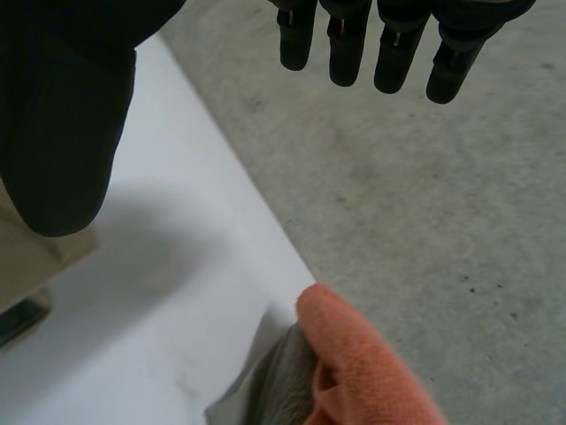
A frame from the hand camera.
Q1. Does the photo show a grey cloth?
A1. Yes

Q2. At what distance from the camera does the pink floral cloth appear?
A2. I don't see any pink floral cloth in this image.

